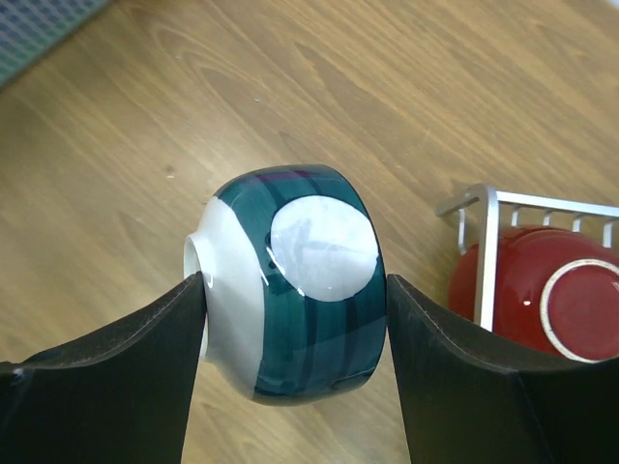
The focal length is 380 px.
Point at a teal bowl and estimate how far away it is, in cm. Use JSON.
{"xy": [291, 280], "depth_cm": 13.2}
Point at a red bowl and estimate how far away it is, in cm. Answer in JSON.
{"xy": [551, 301], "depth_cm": 21.1}
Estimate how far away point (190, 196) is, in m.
0.330
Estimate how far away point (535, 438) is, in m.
0.052
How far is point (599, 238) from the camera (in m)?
0.324
